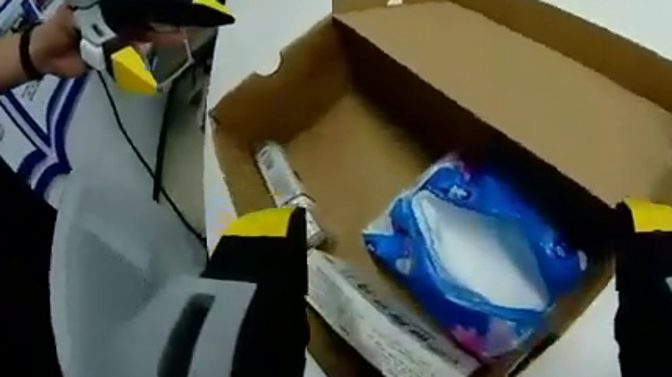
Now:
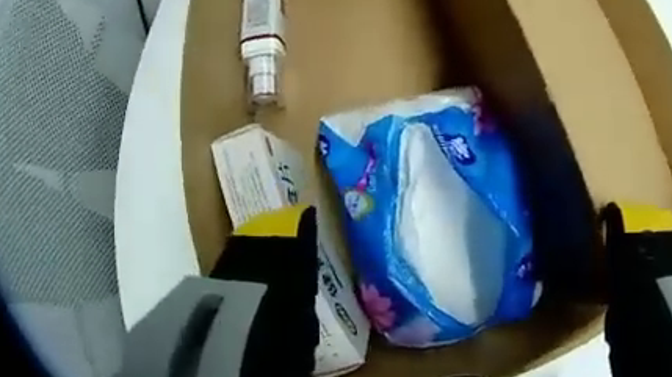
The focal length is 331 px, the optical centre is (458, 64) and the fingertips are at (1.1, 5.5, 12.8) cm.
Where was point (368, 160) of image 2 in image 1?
[403, 237]
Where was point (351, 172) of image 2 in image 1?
[394, 250]
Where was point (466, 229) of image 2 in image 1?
[498, 243]
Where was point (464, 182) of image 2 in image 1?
[472, 212]
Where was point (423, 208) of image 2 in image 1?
[454, 245]
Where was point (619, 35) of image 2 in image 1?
[552, 45]
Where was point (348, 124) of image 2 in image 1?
[379, 222]
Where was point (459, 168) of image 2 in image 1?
[463, 204]
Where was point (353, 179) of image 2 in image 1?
[397, 253]
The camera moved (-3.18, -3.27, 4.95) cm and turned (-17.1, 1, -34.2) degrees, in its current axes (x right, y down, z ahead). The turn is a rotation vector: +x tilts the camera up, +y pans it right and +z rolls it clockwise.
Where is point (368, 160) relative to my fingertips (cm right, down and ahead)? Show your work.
Match in image 1: (403, 237)
Lens distortion: too large to triangulate
Estimated depth ≈ 15.0 cm
Right of the camera ≈ -4.3 cm
Down from the camera ≈ 4.6 cm
Offset = (right, down, depth) - fingertips = (-4.3, 4.6, 15.0) - (1.1, 5.5, 12.8) = (-5.4, -0.9, 2.2) cm
Between the fingers? no
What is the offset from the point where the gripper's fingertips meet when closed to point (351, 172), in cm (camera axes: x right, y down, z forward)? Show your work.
Match in image 1: (394, 250)
Lens distortion: too large to triangulate
Estimated depth ≈ 14.9 cm
Right of the camera ≈ -5.2 cm
Down from the camera ≈ 5.3 cm
Offset = (right, down, depth) - fingertips = (-5.2, 5.3, 14.9) - (1.1, 5.5, 12.8) = (-6.3, -0.2, 2.1) cm
Between the fingers? no
